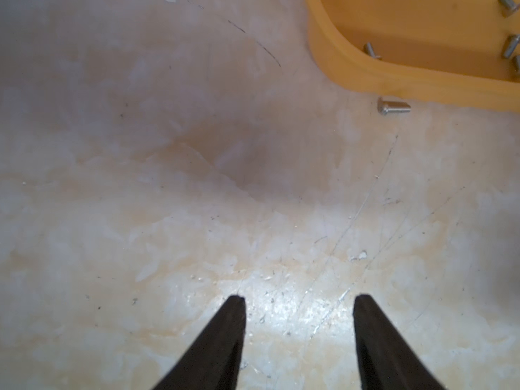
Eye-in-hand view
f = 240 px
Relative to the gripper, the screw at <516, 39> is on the right.
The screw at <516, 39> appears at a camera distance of 0.181 meters.
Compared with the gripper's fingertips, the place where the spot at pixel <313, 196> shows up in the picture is higher.
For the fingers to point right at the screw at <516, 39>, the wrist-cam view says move up.
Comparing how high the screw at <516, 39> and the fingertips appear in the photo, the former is higher.
